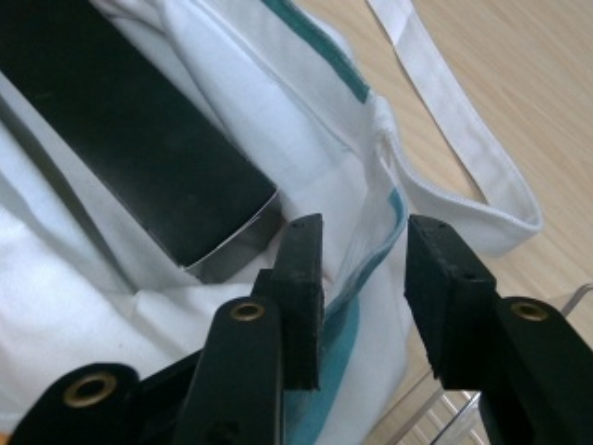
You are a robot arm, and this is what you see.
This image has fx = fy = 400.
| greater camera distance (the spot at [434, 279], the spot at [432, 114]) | the spot at [432, 114] |
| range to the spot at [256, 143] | 19.3 cm |
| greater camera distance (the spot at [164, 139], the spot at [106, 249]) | the spot at [106, 249] |
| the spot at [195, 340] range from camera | 16.3 cm |
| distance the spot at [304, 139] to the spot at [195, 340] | 9.9 cm |
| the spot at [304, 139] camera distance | 18.8 cm |
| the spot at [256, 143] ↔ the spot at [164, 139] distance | 4.3 cm |
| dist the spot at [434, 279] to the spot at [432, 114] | 20.0 cm |
